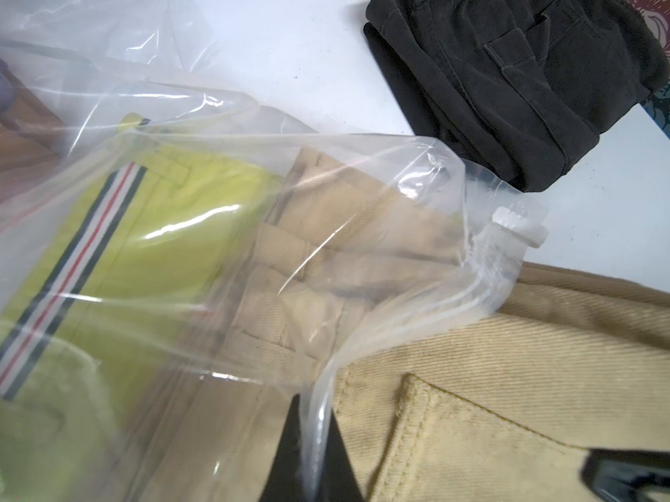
Input: how far away is the spot at <403, 84> from the camera in this shot
Output: It's about 312 millimeters away.
Input: How far is the spot at <616, 261> located from the spot at <550, 382>?
Output: Just about 301 millimeters.
Input: Which of these is closer to the viewer: the spot at <521, 39> or the spot at <121, 35>?
Output: Looks like the spot at <121, 35>.
Input: how far is the spot at <521, 39> from the spot at <552, 436> in real life
Output: It's about 342 millimeters.
Input: Which is further off, the spot at <616, 261> or the spot at <552, 436>?
Output: The spot at <616, 261>, by depth.
Input: Camera distance of the spot at <550, 382>?
Output: The camera is 115 millimeters from the spot at <550, 382>.
